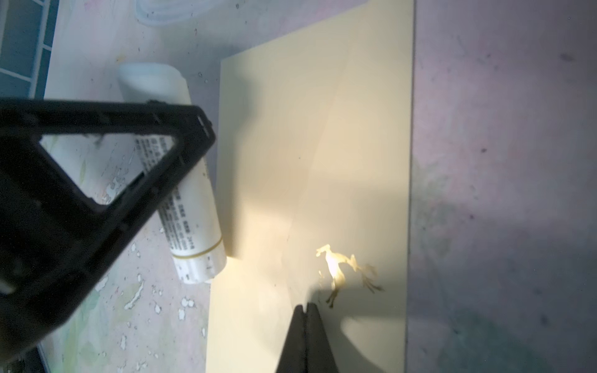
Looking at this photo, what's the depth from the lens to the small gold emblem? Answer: 95 millimeters
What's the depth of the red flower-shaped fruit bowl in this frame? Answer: Not in the image
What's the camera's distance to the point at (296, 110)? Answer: 109 millimeters
